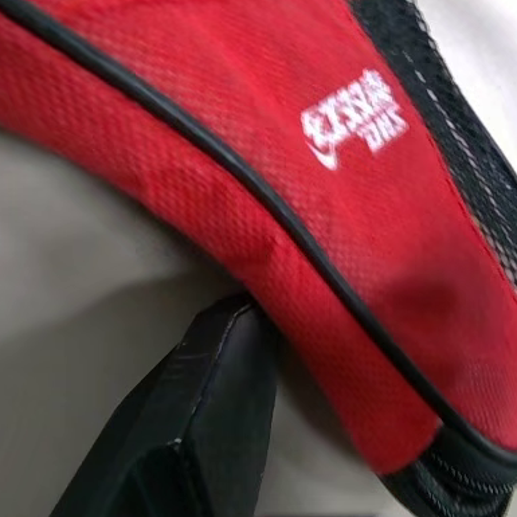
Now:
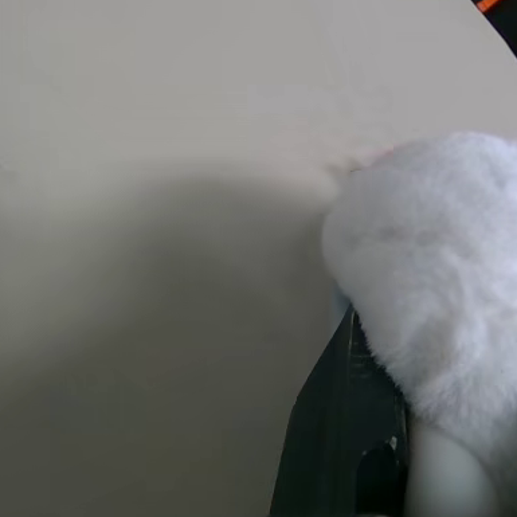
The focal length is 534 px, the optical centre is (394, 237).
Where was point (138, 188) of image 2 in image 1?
out of view
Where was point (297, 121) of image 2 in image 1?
out of view
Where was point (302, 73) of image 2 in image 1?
out of view
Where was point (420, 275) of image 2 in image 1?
out of view
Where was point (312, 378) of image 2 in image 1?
on the gripper
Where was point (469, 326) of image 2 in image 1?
out of view
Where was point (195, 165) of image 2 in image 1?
out of view
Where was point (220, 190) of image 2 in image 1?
out of view
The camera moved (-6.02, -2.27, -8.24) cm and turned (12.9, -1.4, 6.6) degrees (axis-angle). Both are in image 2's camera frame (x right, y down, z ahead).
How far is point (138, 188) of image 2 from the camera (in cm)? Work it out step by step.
Same point in image 1: out of view, so can't triangulate
Estimated depth ≈ 13.4 cm
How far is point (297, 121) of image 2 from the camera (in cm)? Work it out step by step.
Same point in image 1: out of view, so can't triangulate
Estimated depth ≈ 20.7 cm
